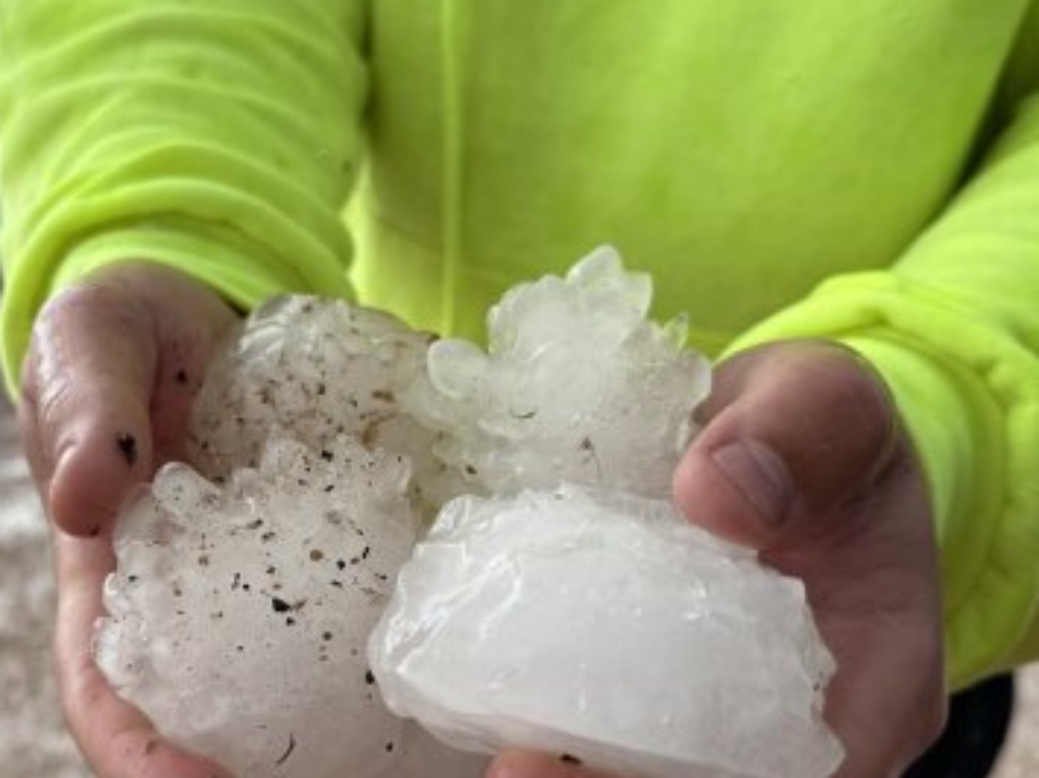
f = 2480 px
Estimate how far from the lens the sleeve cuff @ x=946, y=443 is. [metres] 0.461 m, roughly.
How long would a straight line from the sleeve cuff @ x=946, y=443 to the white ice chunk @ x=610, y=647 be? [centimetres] Roughly 8.5 cm.
